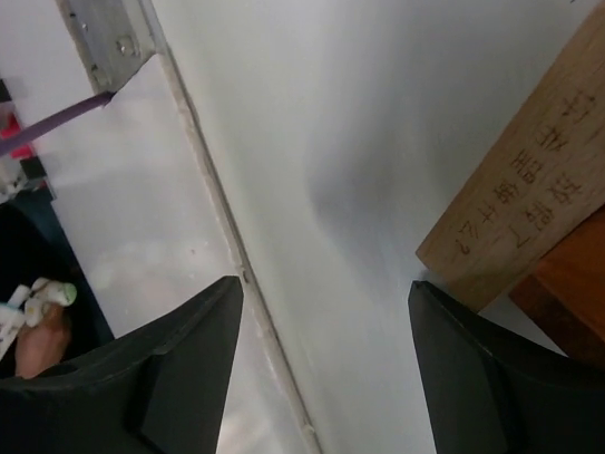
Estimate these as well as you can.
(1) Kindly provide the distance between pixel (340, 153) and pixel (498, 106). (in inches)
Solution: 2.4
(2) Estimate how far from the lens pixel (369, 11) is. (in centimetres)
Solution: 11.8
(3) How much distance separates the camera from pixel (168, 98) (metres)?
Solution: 0.228
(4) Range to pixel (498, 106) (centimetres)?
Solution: 10.0
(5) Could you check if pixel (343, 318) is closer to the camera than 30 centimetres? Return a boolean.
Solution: true
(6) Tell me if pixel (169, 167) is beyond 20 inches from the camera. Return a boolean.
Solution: false
